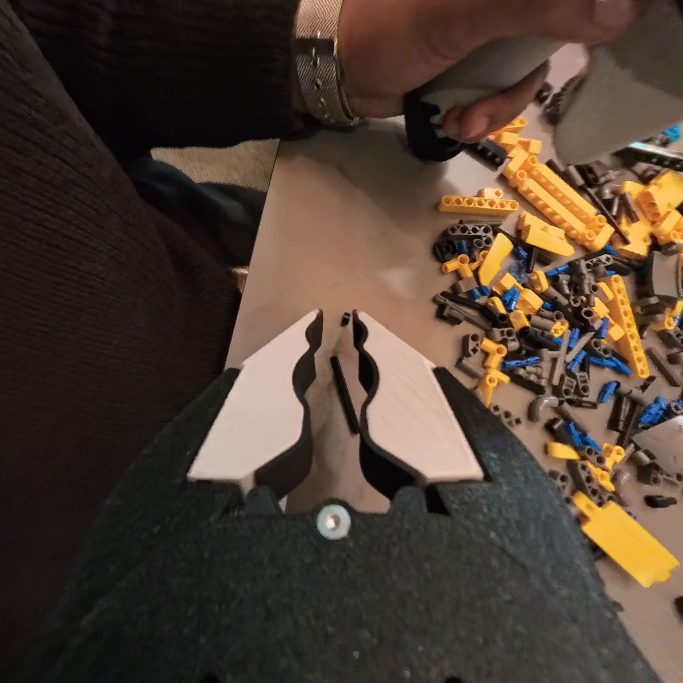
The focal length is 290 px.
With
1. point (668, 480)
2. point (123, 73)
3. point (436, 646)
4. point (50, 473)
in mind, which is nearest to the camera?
point (436, 646)

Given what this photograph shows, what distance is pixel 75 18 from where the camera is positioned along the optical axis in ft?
0.456

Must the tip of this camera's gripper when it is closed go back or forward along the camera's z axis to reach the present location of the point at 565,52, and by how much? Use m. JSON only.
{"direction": "forward", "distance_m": 0.082}

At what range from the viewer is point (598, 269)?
0.628 feet

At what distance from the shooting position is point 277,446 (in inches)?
2.75

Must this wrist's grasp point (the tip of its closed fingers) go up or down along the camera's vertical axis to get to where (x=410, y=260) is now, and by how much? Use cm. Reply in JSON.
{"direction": "up", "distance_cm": 3.9}

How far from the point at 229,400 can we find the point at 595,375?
0.234 meters

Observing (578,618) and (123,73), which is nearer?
(578,618)

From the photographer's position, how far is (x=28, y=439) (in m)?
0.119

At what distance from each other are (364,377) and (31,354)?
0.439 feet

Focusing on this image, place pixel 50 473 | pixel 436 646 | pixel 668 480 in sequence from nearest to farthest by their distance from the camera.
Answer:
pixel 436 646
pixel 50 473
pixel 668 480

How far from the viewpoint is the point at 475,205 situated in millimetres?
194

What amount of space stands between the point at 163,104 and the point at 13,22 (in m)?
0.075

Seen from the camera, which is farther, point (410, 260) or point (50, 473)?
point (410, 260)

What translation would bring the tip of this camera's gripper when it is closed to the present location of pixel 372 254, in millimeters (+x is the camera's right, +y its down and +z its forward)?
(20, -42, 34)

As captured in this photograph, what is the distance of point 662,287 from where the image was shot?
199 mm

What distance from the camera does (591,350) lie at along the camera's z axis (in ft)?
0.628

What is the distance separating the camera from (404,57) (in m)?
0.129

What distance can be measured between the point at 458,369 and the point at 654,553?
5.80 inches

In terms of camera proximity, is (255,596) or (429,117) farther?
(429,117)

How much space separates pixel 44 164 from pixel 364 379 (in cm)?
14.6

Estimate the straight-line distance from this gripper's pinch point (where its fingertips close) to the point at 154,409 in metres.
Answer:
0.118

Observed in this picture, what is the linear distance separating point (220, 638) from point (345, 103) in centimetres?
21.0

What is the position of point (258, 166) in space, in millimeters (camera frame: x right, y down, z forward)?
(-280, -591, 967)

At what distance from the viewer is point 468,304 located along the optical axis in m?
0.185

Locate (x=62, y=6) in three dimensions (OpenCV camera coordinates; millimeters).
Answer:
(-132, -159, 136)

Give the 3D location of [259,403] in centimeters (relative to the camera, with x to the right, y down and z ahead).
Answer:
(-2.3, 1.8, 8.2)
